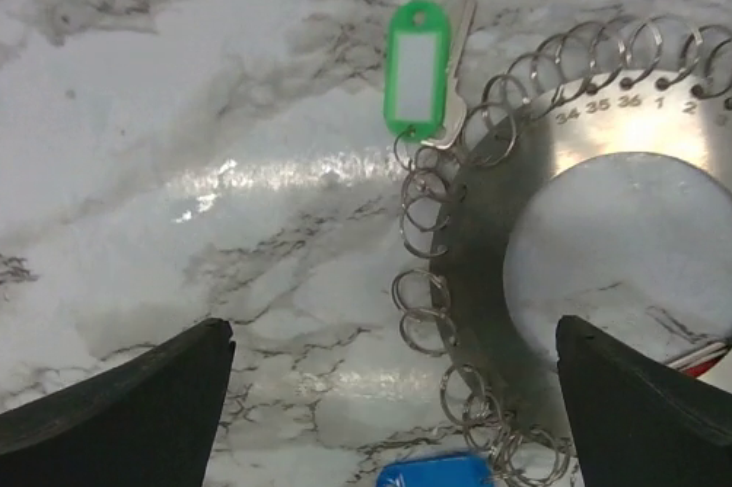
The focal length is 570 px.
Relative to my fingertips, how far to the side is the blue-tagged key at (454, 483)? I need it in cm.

right by 2

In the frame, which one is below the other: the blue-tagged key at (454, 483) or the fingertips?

the blue-tagged key at (454, 483)

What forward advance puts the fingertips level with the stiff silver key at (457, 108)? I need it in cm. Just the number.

9

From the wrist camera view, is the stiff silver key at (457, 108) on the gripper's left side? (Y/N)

N

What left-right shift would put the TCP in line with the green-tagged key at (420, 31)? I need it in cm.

right by 1

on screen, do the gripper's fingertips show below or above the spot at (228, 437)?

above

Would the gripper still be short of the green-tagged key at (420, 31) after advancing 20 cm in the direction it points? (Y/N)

N

